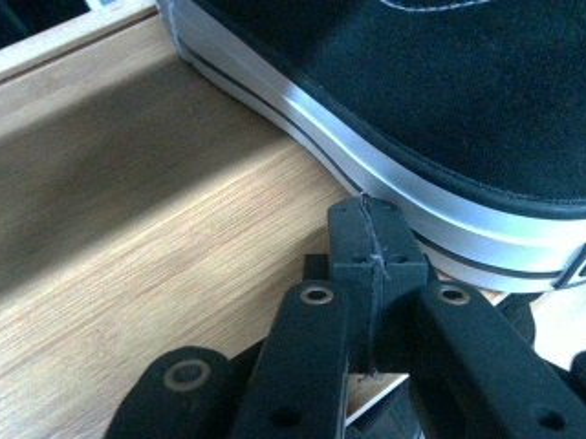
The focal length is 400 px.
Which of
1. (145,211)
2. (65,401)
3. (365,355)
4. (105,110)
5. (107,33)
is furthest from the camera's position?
(107,33)

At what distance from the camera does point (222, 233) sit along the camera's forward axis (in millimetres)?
130

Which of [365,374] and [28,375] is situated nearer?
[365,374]

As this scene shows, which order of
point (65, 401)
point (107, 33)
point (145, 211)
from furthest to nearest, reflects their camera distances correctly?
point (107, 33) → point (145, 211) → point (65, 401)

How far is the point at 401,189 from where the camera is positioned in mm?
108

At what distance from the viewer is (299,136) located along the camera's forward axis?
14.1cm

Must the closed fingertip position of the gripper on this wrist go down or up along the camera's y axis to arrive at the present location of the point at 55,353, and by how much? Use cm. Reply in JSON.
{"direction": "down", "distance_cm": 3.1}

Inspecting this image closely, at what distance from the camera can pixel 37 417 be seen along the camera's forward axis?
4.28 inches

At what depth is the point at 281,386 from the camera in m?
0.053

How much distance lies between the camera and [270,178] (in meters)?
0.139

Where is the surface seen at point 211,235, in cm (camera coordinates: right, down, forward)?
(-2.6, 0.5, 13.0)

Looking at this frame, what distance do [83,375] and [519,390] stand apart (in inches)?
4.29

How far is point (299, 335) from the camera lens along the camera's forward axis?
62 millimetres

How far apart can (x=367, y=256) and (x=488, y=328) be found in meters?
0.027

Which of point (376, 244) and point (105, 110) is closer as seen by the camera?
point (376, 244)

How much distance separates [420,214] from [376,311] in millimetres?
38

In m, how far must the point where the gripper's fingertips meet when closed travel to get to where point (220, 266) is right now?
0.042

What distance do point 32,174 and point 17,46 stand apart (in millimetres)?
88

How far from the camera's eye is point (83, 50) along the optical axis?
199 millimetres

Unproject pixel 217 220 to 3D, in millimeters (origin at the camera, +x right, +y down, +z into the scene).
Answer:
(-25, 0, 133)

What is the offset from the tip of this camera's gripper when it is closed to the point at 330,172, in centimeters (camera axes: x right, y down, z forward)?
(-0.5, -2.4, 2.6)

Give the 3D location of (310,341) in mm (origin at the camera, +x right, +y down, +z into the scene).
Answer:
(3, 19, 61)

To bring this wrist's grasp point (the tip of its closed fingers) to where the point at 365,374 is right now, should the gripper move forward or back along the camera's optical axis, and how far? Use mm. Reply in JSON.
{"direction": "back", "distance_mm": 31}

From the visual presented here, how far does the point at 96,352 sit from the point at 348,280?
3.14 inches

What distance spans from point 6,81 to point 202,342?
0.552 ft

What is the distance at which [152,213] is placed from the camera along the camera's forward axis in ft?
0.457
